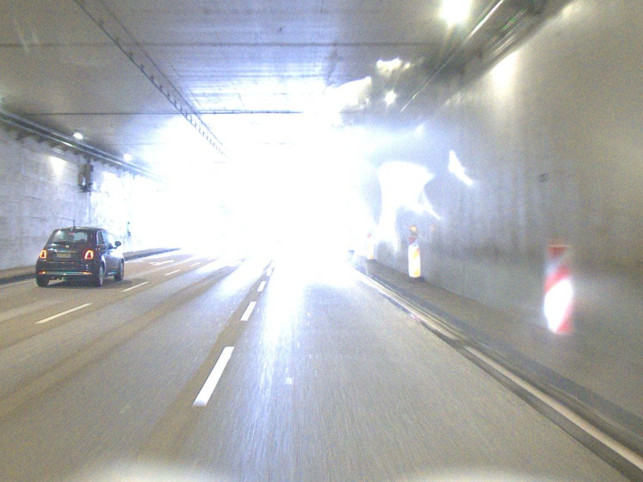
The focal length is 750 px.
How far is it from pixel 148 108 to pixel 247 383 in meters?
17.7

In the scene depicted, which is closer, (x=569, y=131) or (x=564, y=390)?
(x=564, y=390)

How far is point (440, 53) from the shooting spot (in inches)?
669

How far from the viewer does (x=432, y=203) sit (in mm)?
19710

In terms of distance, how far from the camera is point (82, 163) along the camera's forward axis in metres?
32.2

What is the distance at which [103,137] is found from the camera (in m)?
30.5

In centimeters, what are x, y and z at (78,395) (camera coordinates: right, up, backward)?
(-222, -135, -687)

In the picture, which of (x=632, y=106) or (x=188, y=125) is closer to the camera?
(x=632, y=106)

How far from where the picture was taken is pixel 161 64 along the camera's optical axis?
17319 millimetres

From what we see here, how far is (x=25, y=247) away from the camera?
2490 cm

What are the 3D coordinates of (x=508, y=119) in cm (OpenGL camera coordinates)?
(312, 193, -1259)

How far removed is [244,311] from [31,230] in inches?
580

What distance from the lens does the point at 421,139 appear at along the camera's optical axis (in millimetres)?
20836

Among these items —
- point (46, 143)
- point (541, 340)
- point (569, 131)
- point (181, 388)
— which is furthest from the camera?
point (46, 143)

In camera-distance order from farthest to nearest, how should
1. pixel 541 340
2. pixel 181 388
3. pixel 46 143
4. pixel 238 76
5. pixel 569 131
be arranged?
pixel 46 143 > pixel 238 76 > pixel 569 131 > pixel 541 340 > pixel 181 388

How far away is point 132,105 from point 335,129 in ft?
32.4

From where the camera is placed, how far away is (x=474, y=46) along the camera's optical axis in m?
14.1

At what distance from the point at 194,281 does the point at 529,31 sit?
1208 cm

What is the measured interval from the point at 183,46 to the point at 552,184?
8.67m

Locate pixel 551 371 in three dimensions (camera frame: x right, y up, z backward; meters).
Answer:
(2.41, -1.30, -7.94)

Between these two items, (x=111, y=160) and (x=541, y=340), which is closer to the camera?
(x=541, y=340)

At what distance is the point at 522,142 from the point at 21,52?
34.6 feet

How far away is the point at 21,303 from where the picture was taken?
1526cm
